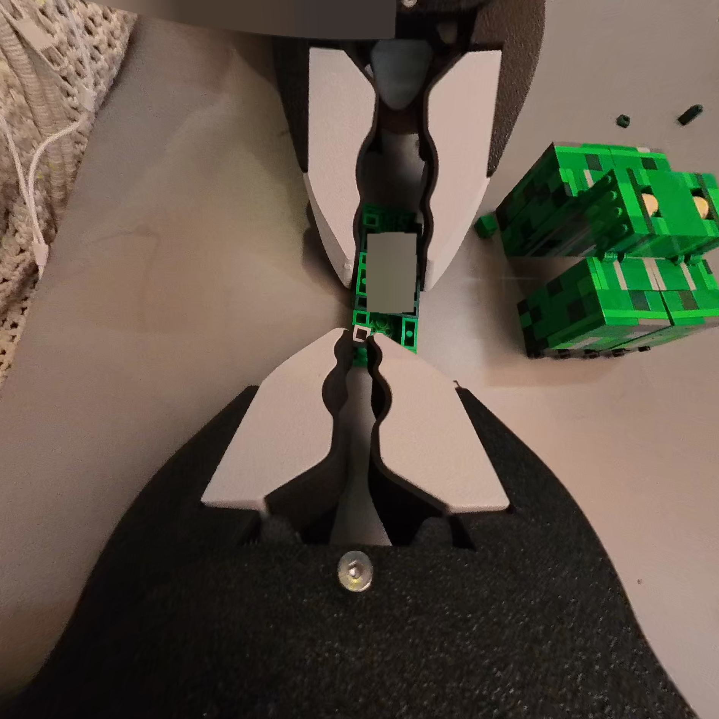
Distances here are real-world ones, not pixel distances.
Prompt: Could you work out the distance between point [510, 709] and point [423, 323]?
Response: It's about 15.0 cm.

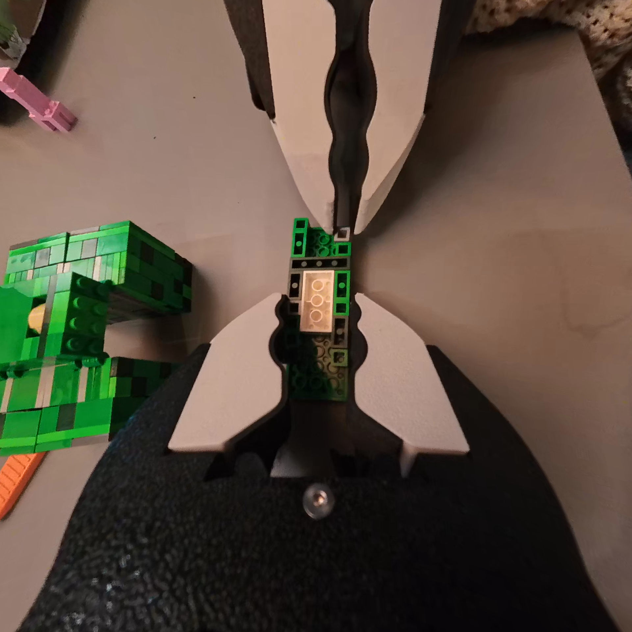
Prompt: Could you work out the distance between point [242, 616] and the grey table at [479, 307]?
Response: It's about 14.4 cm.

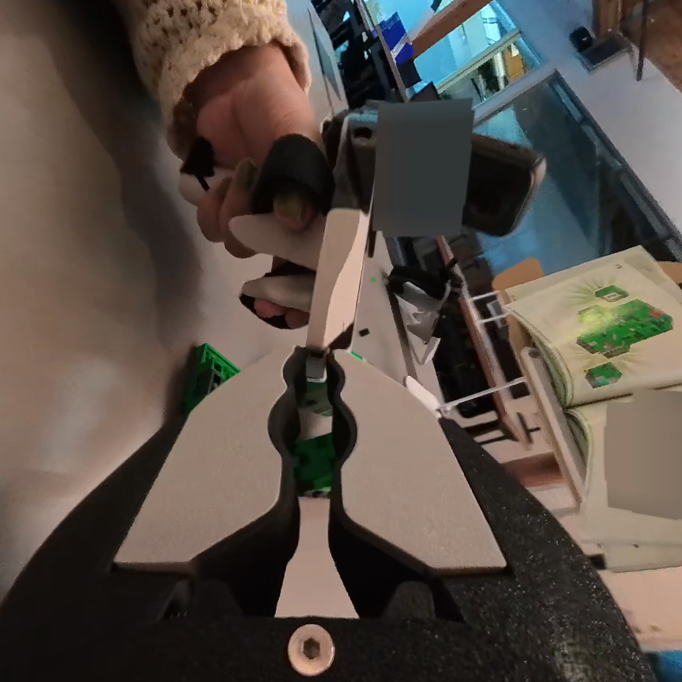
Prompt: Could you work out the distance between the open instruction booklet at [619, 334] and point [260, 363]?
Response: It's about 51.0 cm.

